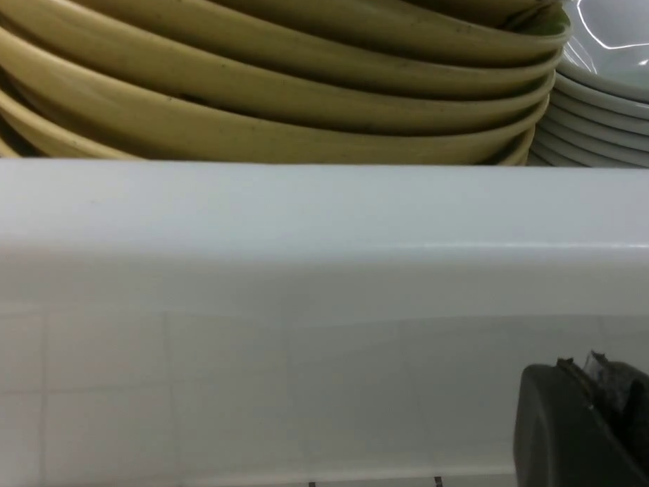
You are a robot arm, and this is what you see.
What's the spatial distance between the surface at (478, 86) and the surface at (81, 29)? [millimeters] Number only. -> 101
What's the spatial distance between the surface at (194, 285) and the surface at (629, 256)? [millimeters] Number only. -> 80
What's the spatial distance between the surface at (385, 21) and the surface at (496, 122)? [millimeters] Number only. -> 56
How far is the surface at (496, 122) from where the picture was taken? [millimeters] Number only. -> 189
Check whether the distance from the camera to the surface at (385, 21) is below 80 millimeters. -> no
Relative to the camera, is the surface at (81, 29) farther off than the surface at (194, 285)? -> yes
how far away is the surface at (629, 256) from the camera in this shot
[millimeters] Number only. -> 117
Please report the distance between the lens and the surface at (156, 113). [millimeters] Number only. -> 158
